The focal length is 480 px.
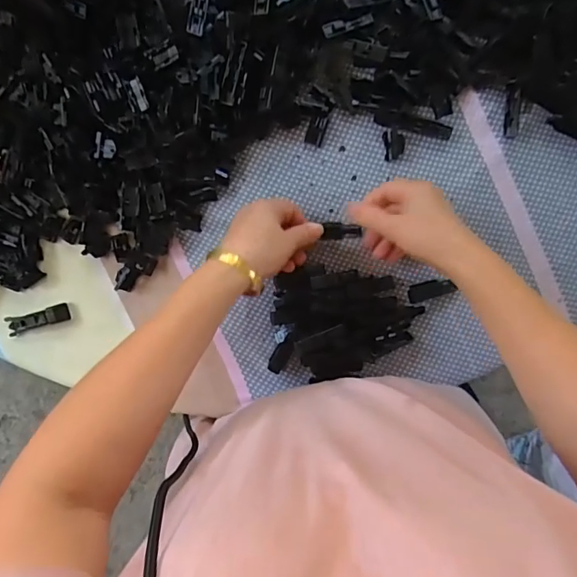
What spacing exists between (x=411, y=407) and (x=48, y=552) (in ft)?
0.79

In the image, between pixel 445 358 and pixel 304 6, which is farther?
pixel 445 358

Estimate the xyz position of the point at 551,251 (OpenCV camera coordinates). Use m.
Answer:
(0.263, -0.037, 0.476)

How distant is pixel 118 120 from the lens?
444 mm

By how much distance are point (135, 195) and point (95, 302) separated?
0.12 m

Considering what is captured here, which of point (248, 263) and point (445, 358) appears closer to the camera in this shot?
point (248, 263)

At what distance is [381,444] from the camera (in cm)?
28.2

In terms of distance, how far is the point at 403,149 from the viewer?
0.47 m

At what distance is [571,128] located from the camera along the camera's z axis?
1.478 ft

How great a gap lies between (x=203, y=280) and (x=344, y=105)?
230 millimetres

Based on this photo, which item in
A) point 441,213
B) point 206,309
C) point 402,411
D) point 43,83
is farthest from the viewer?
point 43,83

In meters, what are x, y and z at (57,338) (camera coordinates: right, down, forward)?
(-0.243, 0.053, 0.503)

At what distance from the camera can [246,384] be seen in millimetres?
487

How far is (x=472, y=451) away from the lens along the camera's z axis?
0.913ft

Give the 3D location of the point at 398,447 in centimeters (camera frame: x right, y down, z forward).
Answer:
(6.4, 9.3, 27.8)

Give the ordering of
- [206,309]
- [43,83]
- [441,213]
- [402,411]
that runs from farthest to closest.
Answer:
[43,83] → [441,213] → [206,309] → [402,411]

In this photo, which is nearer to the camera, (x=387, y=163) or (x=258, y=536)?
(x=258, y=536)

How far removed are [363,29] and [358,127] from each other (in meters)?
0.09

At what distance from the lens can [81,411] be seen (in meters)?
0.31

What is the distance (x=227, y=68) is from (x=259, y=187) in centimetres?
11.2

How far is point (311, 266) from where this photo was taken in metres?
0.48

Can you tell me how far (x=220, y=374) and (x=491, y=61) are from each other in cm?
40.2

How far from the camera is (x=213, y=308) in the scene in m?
0.37
